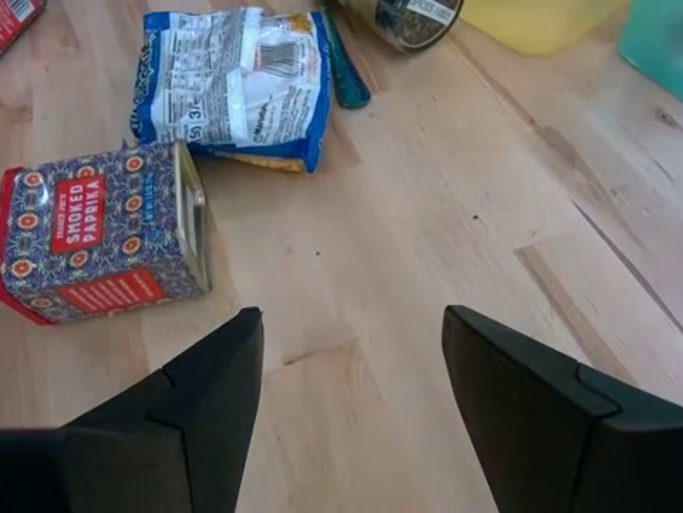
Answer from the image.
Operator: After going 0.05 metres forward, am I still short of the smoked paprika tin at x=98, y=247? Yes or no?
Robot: yes
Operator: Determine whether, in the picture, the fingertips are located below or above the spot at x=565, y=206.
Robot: below
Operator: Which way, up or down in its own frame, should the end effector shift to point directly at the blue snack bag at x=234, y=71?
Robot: up
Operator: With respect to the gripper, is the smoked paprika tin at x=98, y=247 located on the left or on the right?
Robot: left
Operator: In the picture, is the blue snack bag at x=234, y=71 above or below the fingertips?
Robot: above
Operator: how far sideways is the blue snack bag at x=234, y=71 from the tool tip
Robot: left 56 millimetres
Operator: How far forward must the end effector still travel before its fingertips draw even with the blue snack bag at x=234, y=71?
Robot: approx. 169 millimetres
